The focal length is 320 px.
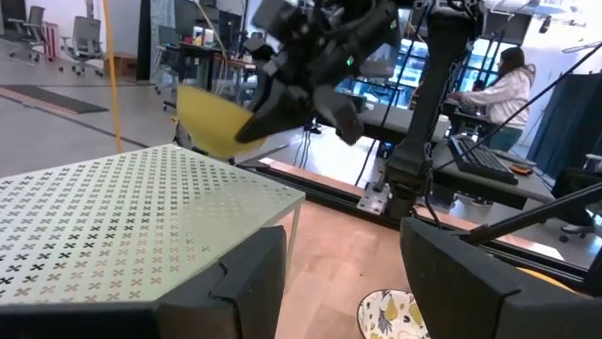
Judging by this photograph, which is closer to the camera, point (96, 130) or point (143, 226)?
point (143, 226)

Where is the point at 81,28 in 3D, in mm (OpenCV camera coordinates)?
(-3239, -2082, 4862)

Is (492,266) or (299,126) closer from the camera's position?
(492,266)

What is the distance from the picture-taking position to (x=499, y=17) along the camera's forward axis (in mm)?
4529

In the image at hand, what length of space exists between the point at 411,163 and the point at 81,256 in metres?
0.533

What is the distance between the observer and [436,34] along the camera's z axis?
21.44 inches

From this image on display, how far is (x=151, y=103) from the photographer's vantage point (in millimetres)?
4305

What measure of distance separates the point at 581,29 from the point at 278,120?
567.3 centimetres

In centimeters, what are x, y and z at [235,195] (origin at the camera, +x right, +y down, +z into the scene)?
(-7.0, 2.8, 35.1)

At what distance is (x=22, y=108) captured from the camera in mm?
3153

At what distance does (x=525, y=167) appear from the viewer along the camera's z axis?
1011mm

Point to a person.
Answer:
(508, 85)

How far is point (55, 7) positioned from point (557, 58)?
7066 mm

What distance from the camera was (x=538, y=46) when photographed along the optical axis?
4.402 m

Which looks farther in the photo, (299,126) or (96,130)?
(96,130)

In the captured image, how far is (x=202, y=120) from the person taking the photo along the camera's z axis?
345 mm

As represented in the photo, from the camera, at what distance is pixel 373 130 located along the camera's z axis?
1025 millimetres

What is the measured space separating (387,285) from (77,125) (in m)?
3.432
